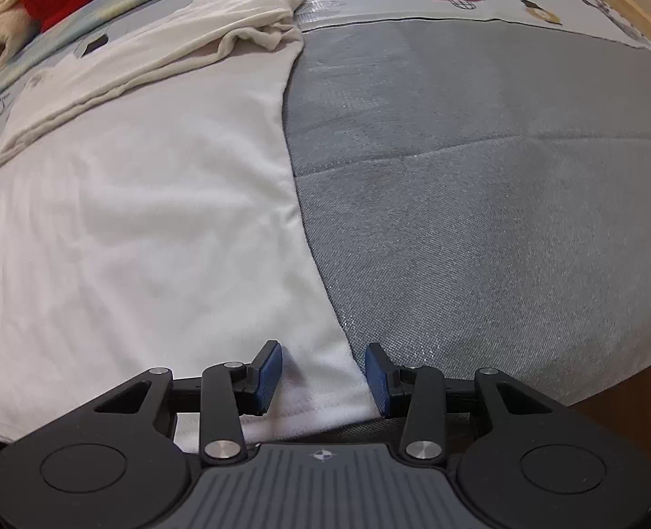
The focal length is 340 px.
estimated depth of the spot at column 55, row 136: 28 centimeters.
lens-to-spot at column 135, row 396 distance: 8 centimeters.
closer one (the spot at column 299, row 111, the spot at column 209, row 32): The spot at column 299, row 111.
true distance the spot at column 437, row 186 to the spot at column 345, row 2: 30 centimeters.
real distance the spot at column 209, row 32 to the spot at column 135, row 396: 37 centimeters.
